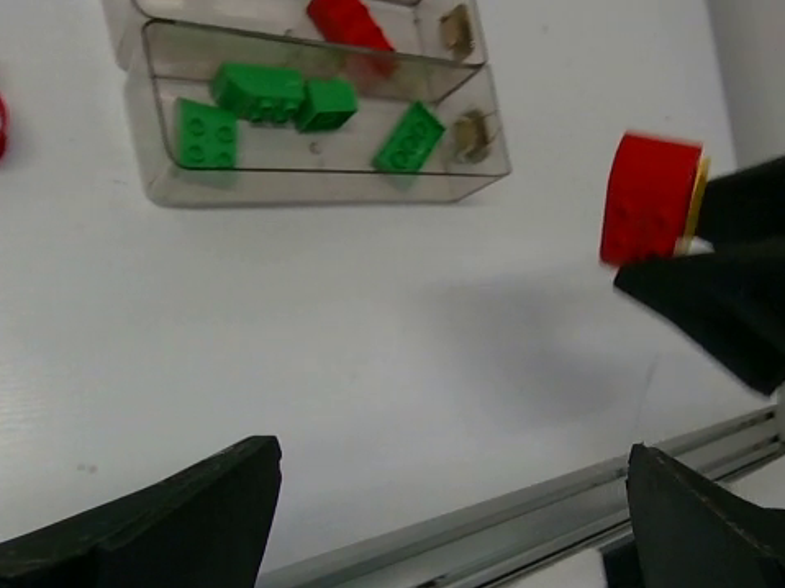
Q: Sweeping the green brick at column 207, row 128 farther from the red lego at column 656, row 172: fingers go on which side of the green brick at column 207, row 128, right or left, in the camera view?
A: right
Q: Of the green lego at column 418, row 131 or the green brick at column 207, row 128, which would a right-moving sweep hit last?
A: the green lego
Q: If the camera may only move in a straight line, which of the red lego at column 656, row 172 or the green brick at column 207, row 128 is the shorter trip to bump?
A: the red lego
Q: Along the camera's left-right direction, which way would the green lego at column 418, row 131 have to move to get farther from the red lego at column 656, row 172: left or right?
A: left
